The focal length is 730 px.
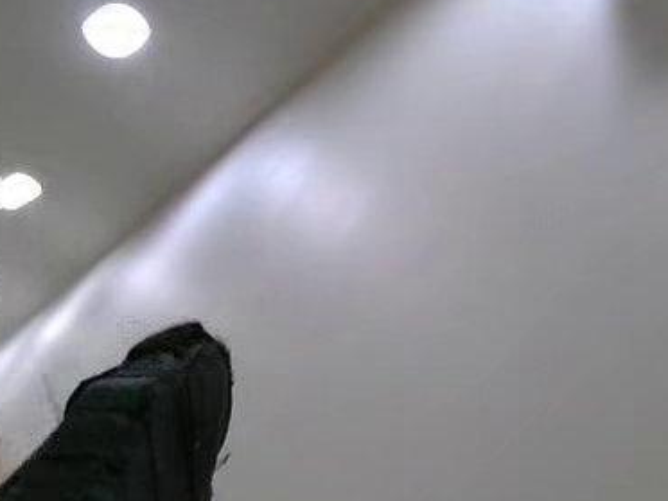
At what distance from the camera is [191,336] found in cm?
9.9

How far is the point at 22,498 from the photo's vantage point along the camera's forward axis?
6.7cm

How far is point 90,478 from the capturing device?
0.225ft

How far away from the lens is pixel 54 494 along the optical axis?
6.7 centimetres
